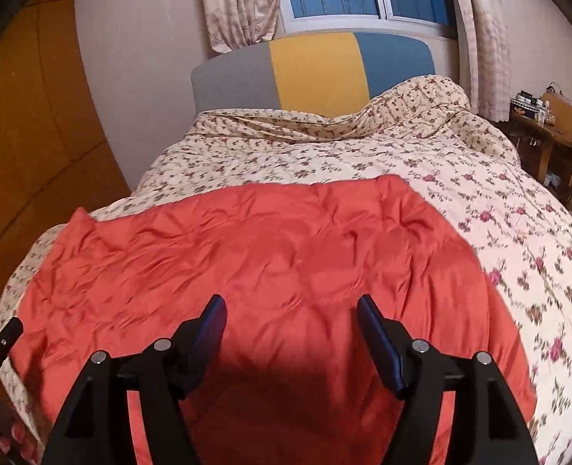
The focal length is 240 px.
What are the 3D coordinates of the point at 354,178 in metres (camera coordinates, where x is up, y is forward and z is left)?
(0.088, 0.365, -0.110)

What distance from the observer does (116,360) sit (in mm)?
62

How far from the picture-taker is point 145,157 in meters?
1.43

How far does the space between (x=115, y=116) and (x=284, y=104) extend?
1276 millimetres

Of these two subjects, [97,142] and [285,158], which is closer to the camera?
[285,158]

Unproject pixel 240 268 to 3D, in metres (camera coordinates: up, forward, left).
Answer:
(-0.026, 0.164, 0.032)

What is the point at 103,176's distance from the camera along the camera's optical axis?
4.247 feet

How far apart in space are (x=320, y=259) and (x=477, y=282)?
4.47 inches

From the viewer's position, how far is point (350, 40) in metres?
0.75

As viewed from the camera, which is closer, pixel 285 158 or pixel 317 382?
pixel 317 382

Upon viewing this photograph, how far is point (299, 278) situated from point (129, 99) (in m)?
1.71

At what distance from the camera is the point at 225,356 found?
0.12 m

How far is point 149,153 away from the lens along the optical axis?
140.4 centimetres

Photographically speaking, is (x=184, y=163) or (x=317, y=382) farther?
(x=184, y=163)

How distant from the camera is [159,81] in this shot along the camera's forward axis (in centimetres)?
108.1

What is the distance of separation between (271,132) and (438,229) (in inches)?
34.31

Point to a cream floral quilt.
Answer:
[521, 252]

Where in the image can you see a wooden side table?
[540,136]

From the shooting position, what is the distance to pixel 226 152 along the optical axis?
89.0 centimetres

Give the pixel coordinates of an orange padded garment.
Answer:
(274,260)
